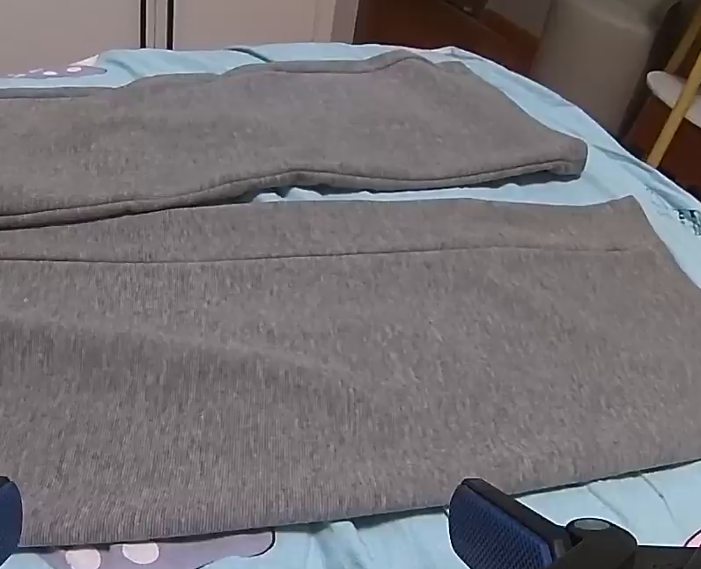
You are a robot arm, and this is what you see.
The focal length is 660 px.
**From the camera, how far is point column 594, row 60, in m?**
approximately 1.804 m

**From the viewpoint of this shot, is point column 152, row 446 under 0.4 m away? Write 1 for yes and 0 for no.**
1

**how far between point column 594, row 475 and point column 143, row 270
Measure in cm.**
approximately 29.3 cm

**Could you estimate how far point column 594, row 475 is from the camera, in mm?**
approximately 329 mm

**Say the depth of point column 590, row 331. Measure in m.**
approximately 0.424 m

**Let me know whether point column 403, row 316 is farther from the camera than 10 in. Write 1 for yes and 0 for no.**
1

